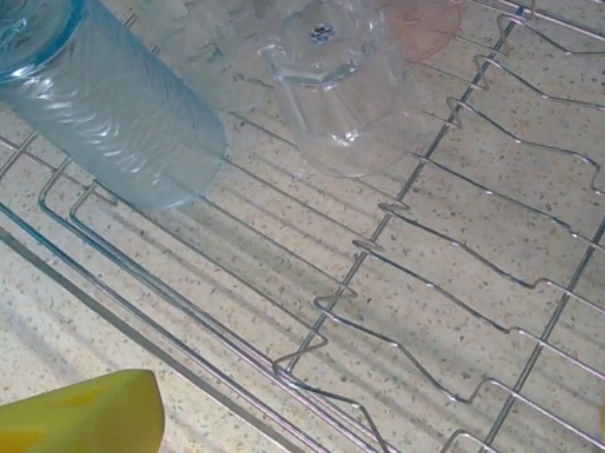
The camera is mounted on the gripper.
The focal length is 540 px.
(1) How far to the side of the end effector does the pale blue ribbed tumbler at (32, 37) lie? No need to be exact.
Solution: Left 15cm
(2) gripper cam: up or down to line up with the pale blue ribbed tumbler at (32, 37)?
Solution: Up
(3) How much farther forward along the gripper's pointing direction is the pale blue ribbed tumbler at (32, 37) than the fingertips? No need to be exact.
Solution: 17cm
